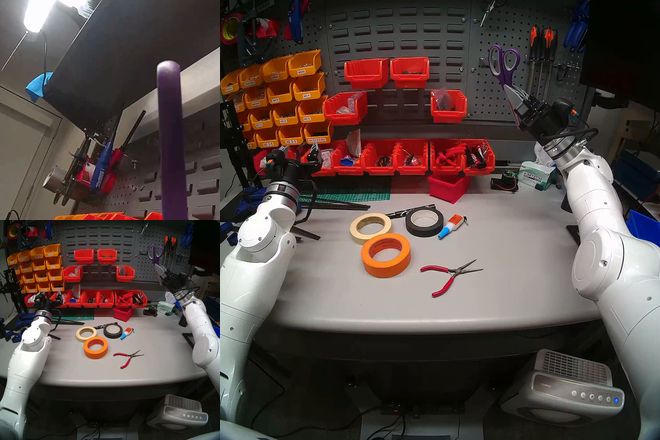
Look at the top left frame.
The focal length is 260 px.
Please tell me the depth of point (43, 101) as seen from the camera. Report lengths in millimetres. 2870 mm
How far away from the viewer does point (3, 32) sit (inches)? 116.0 in
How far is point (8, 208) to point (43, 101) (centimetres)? 110.1 cm
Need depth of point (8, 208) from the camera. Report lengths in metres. 2.376 m
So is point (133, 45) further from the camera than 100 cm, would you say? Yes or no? no
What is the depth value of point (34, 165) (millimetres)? 2614 mm
